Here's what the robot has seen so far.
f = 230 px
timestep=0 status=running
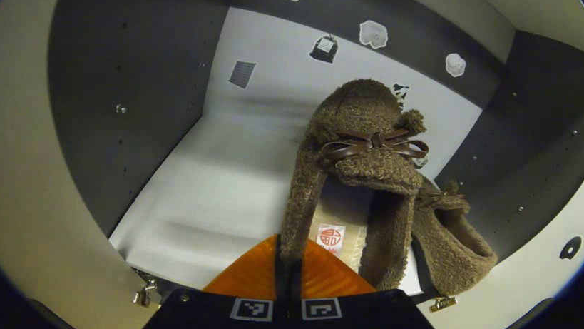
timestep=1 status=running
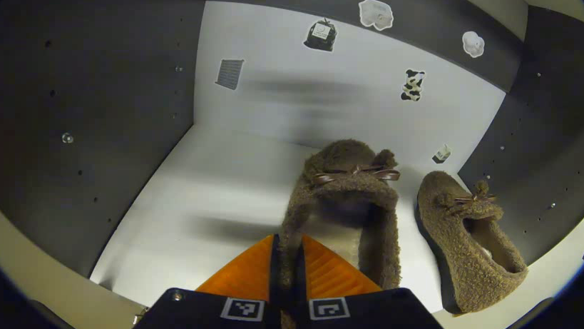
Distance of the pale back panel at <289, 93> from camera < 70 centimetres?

yes

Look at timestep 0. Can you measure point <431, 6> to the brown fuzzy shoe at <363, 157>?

~32.7 centimetres

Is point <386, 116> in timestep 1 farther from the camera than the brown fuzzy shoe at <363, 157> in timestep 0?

yes

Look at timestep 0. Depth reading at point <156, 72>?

~15.1 centimetres

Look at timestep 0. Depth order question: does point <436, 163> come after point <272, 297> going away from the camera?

yes

